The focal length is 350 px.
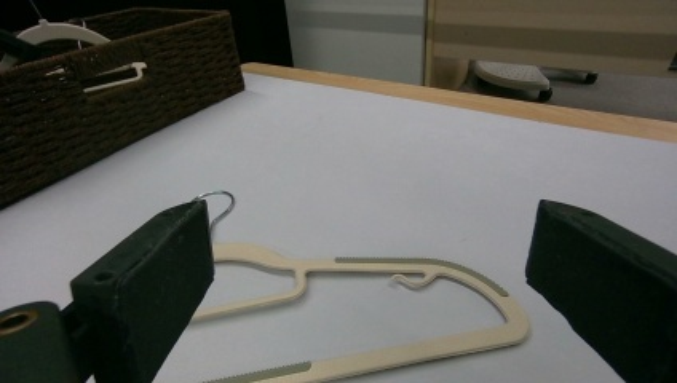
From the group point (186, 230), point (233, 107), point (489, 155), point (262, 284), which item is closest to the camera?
point (186, 230)

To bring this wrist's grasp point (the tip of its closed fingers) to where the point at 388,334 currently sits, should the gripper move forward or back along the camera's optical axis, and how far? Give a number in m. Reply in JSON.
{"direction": "forward", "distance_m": 0.101}

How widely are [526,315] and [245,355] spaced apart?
17.5cm

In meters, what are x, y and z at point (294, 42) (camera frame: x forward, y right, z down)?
(1.769, -0.221, -0.761)

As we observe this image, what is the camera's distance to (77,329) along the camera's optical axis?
5.7 cm

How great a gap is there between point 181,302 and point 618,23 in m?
1.466

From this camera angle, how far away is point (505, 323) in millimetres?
211

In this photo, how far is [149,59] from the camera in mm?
437

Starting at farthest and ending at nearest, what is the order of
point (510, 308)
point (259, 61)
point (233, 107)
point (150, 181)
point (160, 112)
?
point (259, 61) → point (233, 107) → point (160, 112) → point (150, 181) → point (510, 308)

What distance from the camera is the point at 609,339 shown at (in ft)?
0.231

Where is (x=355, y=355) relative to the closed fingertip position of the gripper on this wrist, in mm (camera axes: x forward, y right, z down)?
(90, 1, 89)

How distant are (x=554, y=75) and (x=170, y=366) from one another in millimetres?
2248

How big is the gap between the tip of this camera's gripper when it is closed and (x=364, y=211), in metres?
0.195

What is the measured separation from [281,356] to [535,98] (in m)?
1.892

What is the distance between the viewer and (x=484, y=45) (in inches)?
52.83

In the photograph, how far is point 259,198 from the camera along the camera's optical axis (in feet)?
1.104

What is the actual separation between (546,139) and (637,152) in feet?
0.254

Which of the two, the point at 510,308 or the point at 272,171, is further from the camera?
the point at 272,171

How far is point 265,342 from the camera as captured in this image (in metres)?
0.218

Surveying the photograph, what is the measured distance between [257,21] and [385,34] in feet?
1.808

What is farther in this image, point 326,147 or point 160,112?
point 160,112

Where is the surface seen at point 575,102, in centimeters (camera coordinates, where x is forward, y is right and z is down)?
(164.0, 113.3, -42.1)

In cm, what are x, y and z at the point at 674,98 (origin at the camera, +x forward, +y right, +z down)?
(157.1, 153.0, -42.3)

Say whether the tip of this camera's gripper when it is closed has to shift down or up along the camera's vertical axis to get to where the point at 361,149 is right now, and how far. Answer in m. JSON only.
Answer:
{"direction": "up", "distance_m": 0.054}

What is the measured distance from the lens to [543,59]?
1.252 meters

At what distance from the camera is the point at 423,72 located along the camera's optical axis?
59.63 inches

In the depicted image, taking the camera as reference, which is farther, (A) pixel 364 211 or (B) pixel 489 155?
(B) pixel 489 155
